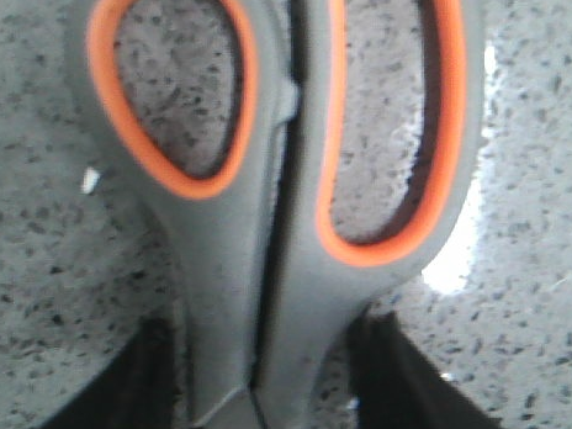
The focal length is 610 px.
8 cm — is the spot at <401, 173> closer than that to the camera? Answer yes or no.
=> no
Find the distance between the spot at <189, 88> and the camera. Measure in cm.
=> That's 12.3 cm.
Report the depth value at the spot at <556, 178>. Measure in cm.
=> Looks like 12.5 cm.
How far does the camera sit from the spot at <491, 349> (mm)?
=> The depth is 130 mm.
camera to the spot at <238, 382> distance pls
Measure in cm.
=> Maybe 12.1 cm.
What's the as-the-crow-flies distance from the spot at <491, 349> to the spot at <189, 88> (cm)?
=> About 8.3 cm apart.
